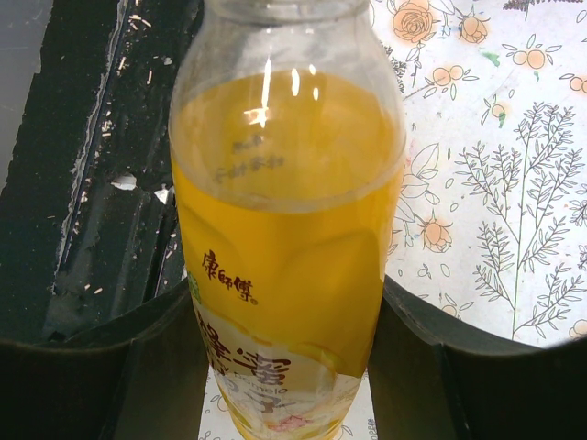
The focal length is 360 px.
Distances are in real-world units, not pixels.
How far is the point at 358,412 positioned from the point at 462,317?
0.085 m

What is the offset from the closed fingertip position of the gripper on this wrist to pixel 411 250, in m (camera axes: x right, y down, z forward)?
(0.074, -0.003, 0.074)

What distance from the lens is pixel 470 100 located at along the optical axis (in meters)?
0.231

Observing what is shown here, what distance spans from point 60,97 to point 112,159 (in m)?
0.060

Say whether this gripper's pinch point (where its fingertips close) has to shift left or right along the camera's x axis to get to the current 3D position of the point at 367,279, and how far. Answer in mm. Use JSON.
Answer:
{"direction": "right", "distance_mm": 19}

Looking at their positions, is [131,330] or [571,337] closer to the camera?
[131,330]

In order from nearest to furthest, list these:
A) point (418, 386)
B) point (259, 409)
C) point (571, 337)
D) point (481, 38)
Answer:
point (418, 386)
point (259, 409)
point (571, 337)
point (481, 38)

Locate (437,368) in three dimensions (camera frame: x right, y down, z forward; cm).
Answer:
(2.7, 2.7, 6.6)

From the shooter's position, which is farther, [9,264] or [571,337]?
[9,264]

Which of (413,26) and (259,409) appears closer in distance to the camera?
(259,409)

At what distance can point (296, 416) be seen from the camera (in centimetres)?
11.7

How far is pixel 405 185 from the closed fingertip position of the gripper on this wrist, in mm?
116

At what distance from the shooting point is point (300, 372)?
97mm

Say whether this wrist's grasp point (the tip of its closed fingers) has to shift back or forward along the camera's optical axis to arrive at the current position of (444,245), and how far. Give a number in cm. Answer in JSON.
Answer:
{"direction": "forward", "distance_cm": 7.3}

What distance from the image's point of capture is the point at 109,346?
0.220 ft

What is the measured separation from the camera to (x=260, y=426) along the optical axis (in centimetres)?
12.7

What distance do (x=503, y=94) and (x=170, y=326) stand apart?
244 millimetres

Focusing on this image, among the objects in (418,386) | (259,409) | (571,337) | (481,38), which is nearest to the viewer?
(418,386)

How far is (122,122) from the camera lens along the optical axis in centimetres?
25.2

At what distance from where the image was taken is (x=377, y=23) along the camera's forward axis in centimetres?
24.2

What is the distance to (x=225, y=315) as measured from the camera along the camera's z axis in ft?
0.278

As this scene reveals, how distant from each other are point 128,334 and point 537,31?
0.291 meters

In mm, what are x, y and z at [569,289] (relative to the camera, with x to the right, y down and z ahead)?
(165, 39, 213)

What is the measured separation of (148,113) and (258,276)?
221mm

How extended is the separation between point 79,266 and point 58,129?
9.8 centimetres

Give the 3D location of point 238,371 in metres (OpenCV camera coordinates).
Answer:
(-0.016, 0.041, 0.101)

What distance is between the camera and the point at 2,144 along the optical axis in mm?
254
